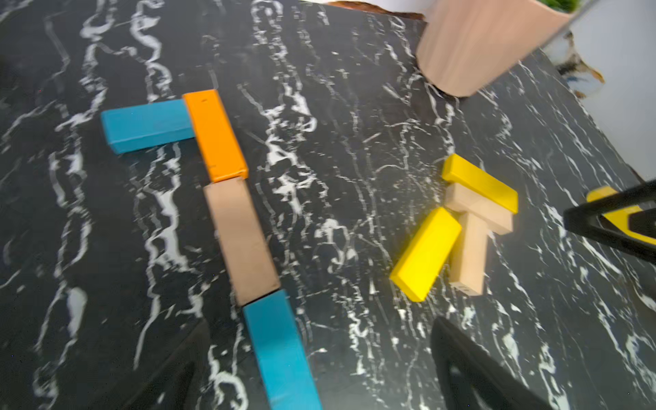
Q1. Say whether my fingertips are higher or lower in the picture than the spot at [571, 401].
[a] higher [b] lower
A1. [a]

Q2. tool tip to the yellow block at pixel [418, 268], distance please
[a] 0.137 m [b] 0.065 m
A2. [a]

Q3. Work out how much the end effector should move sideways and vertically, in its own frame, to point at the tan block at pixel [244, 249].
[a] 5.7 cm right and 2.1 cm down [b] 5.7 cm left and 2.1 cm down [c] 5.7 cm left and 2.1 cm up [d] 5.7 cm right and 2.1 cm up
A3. [b]

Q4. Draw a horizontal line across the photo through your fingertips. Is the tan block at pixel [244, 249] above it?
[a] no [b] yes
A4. [b]

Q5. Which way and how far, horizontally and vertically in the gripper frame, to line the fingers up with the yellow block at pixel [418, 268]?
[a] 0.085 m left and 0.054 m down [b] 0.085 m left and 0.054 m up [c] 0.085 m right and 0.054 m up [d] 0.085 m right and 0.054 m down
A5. [d]

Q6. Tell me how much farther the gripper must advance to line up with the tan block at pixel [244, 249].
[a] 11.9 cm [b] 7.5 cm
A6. [b]

